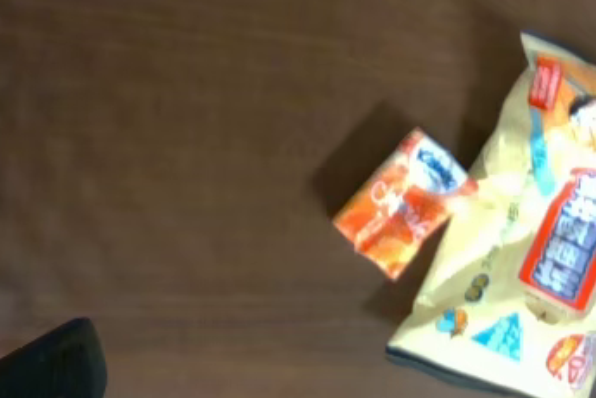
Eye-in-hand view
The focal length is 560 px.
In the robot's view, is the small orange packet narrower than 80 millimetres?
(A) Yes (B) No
(A)
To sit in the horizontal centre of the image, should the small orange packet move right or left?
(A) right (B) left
(B)
